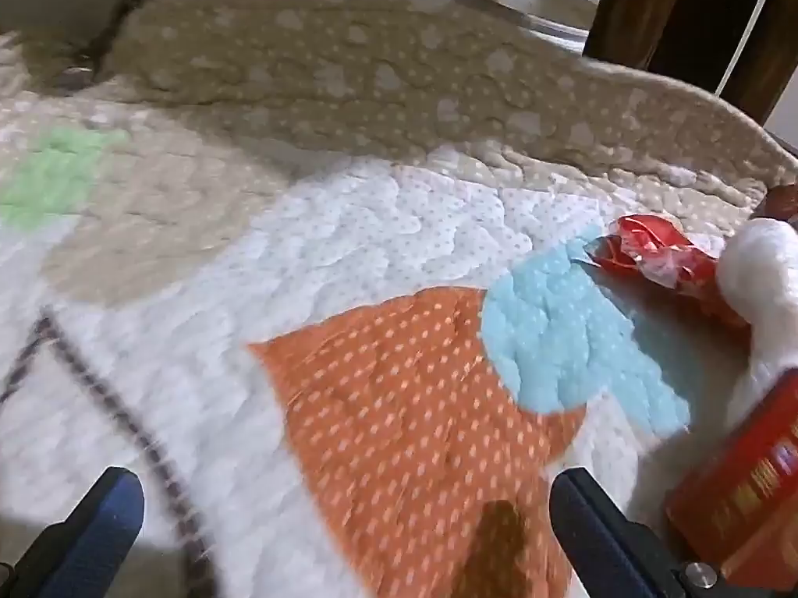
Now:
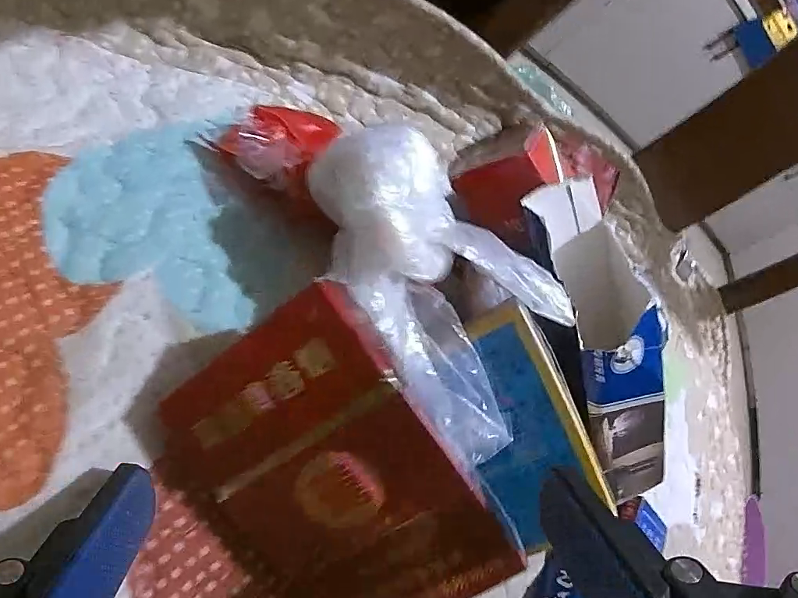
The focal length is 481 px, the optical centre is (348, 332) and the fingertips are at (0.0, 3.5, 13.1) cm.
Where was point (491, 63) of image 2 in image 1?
[756, 136]
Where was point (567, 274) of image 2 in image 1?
out of view
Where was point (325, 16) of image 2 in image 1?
[636, 122]
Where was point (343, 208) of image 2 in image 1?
[757, 305]
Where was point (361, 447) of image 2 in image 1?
out of view
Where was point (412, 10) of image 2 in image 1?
[698, 102]
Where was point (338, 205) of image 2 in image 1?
[751, 303]
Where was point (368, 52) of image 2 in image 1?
[666, 148]
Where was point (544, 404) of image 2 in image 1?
out of view
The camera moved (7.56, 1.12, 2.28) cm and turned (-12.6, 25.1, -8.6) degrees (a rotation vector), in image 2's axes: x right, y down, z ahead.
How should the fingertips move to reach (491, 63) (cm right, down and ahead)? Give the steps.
Same point in image 1: (756, 136)
Lens distortion: too large to triangulate
Depth by eye ≈ 20.2 cm
Right of the camera ≈ 7.0 cm
Down from the camera ≈ -13.2 cm
Offset = (right, down, depth) − fingertips = (7.0, -13.2, 20.2) − (0.0, 3.5, 13.1) = (7.0, -16.7, 7.1) cm
Between the fingers? no
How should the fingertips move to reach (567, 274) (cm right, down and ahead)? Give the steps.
Same point in image 1: out of view, so can't triangulate
Depth by eye ≈ 15.4 cm
Right of the camera ≈ 7.6 cm
Down from the camera ≈ -2.0 cm
Offset = (right, down, depth) − fingertips = (7.6, -2.0, 15.4) − (0.0, 3.5, 13.1) = (7.6, -5.5, 2.3) cm
Between the fingers? no
